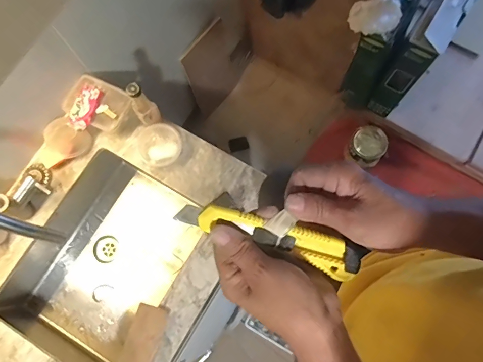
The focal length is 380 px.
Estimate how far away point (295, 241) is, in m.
0.320
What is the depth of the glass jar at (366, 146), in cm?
183.9
